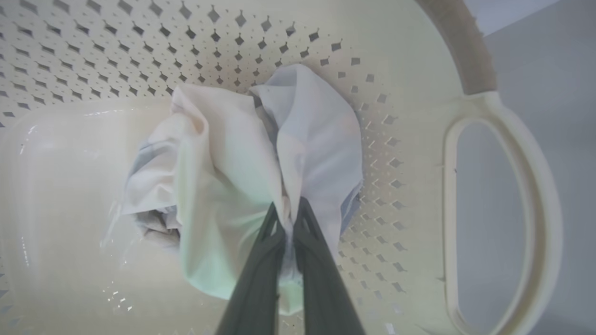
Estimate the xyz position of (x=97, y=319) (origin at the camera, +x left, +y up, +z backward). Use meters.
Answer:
(0.154, -0.117, -0.174)

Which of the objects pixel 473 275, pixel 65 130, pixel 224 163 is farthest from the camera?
pixel 473 275

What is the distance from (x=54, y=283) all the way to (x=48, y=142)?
107mm

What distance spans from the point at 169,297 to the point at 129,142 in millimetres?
128

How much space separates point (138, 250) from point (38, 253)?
2.77 inches

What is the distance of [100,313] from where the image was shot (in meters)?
0.176

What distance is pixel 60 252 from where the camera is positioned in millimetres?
171

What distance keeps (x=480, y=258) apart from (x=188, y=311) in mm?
315

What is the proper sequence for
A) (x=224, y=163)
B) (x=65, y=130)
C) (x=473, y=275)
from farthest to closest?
(x=473, y=275) > (x=65, y=130) > (x=224, y=163)

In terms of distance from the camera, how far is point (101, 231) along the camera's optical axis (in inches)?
7.02

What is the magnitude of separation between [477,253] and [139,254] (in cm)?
34.8

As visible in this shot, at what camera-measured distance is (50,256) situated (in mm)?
169

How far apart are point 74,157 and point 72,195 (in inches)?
1.18

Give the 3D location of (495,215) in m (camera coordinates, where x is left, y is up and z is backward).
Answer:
(-0.234, -0.058, -0.273)

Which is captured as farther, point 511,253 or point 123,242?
point 511,253

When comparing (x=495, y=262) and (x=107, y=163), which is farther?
(x=495, y=262)

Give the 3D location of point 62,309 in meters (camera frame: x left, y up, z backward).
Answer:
(0.178, -0.108, -0.167)

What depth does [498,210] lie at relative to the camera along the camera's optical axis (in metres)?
0.273

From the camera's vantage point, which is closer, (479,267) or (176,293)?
(176,293)

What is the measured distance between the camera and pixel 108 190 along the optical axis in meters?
0.177

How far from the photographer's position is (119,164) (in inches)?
6.81

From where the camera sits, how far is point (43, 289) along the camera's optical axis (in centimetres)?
16.5

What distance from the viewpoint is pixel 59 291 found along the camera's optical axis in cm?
16.9
